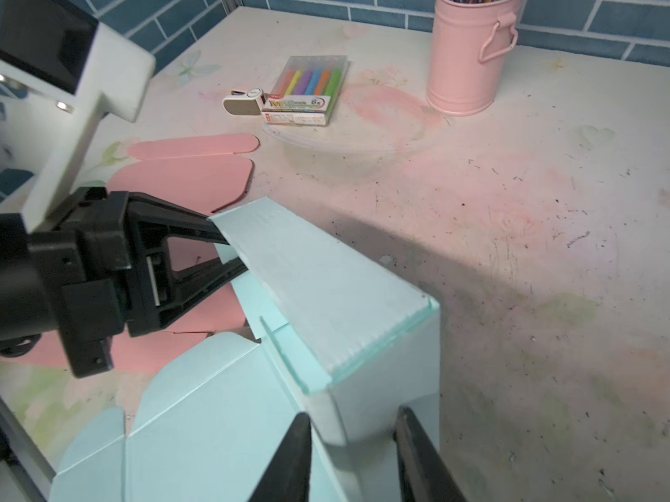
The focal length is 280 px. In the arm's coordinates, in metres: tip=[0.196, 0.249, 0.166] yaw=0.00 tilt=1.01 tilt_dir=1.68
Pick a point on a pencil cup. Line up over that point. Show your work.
Pencil cup: pixel (475, 34)
Where the gripper would land: (346, 424)
Offset right in the image ≈ 0.129 m
Offset up in the image ≈ 0.345 m
Image right, in the arm's axes = (cos(yaw), sin(yaw)) = (cos(0.00), sin(0.00)) = (1.000, 0.000)
Image up, in the arm's axes = (-sin(yaw), cos(yaw)) = (0.000, 1.000)
Move = offset right × image right + offset up × image up = 0.129 × (1.000, 0.000) + 0.345 × (0.000, 1.000) = (0.129, 0.345) m
Goal = tip + move = (0.196, 0.249) + (0.129, 0.345) = (0.325, 0.594) m
Distance to move = √(0.129² + 0.345²) = 0.368 m
Lined up before the move (within 0.02 m)? 0.368 ≥ 0.02, so no
